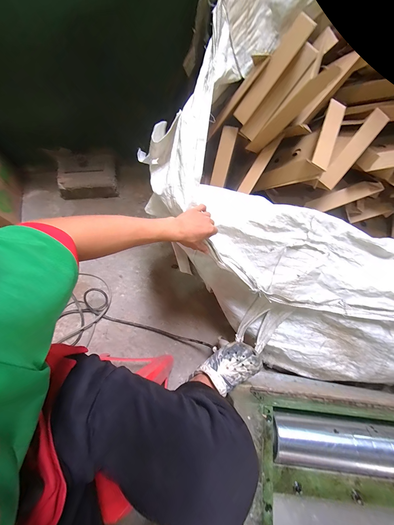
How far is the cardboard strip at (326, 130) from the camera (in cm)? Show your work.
Edges: (339, 102), (318, 167)
Physical span ≈ 19.7 cm
Span in the image = sqrt((339 - 318)^2 + (167 - 102)^2) = 68 px
Focal length ≈ 220 px
Distance from the camera = focal length * physical span / span in the image = 220 * 19.7 / 68 = 63.7 cm
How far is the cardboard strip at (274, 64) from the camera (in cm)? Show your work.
Edges: (310, 17), (237, 120)
Physical span ≈ 32.8 cm
Span in the image = sqrt((310 - 237)^2 + (120 - 17)^2) = 126 px
Distance from the camera = focal length * physical span / span in the image = 220 * 32.8 / 126 = 57.3 cm
